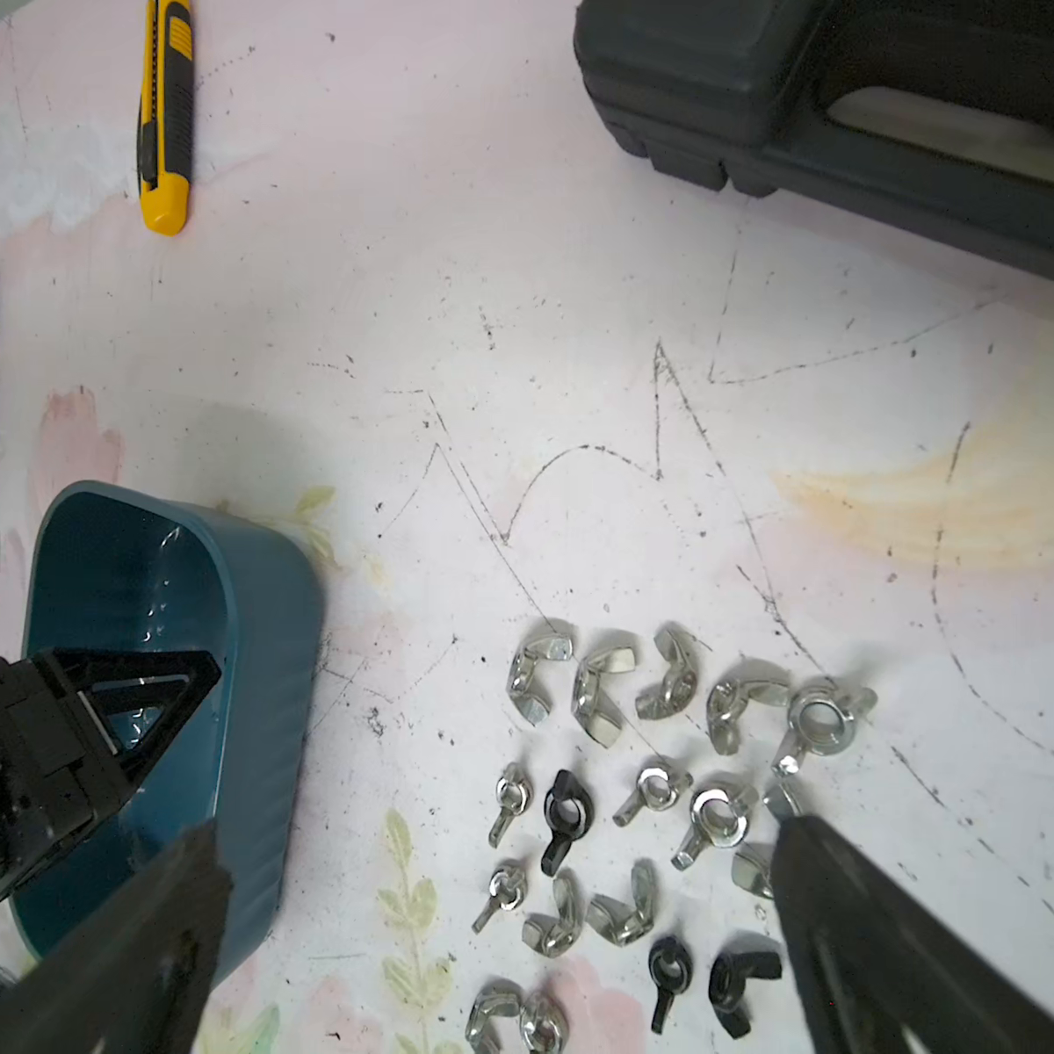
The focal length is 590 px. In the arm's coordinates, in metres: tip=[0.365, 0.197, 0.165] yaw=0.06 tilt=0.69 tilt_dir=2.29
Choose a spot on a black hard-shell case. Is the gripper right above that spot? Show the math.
Black hard-shell case: pixel (1030, 136)
Going straight down, the gripper lands at: (665, 689)
Error right in the picture: about 0.109 m
Error up in the picture: about 0.164 m
Picture right, in the arm's axes = (cos(yaw), sin(yaw)) = (cos(0.06), sin(0.06)) = (0.998, 0.060)
Picture up, in the arm's axes = (-sin(yaw), cos(yaw)) = (-0.060, 0.998)
Move = error right * picture right + error up * picture up = 0.109 * (0.998, 0.060) + 0.164 * (-0.060, 0.998) = (0.099, 0.170) m
New position = tip + move = (0.365, 0.197) + (0.099, 0.170) = (0.464, 0.367) m
Length of the move = sqrt(0.099^2 + 0.170^2) = 0.197 m
Lined up (within 0.02 m)? 0.197 >= 0.02, so no
